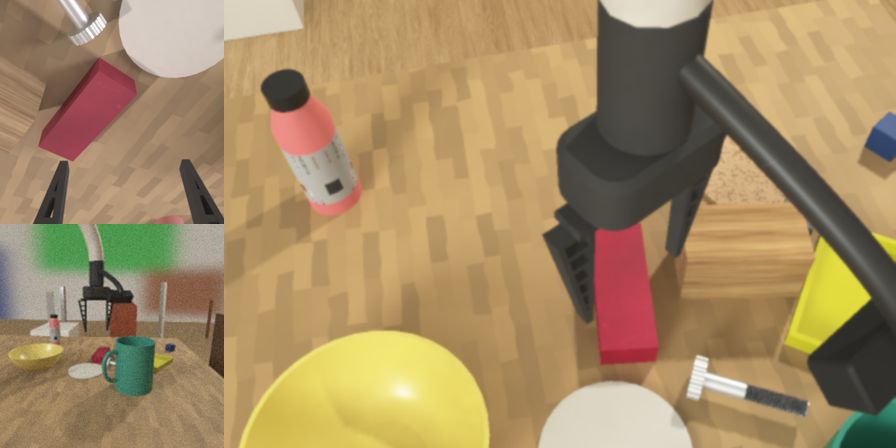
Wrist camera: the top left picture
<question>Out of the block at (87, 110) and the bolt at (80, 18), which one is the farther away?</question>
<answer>block</answer>
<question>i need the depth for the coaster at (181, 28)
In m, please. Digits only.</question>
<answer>0.201</answer>
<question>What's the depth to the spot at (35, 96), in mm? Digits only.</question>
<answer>208</answer>
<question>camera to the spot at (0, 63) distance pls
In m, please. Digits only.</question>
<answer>0.207</answer>
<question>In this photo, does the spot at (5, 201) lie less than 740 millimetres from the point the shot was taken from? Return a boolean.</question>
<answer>true</answer>
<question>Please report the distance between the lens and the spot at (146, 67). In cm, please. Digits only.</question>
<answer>22.1</answer>
